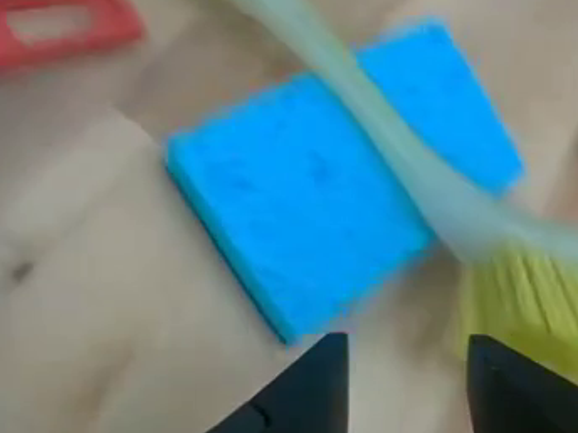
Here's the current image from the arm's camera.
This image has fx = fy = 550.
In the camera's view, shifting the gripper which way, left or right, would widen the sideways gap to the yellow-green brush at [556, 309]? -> Left
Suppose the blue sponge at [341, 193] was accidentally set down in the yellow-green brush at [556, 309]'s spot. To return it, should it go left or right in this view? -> Left
